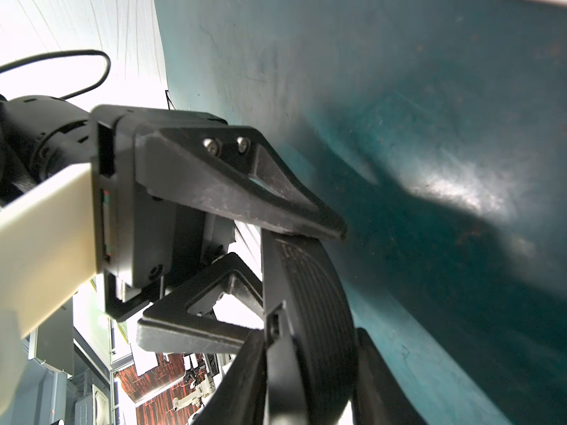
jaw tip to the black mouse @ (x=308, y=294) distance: 3.2cm
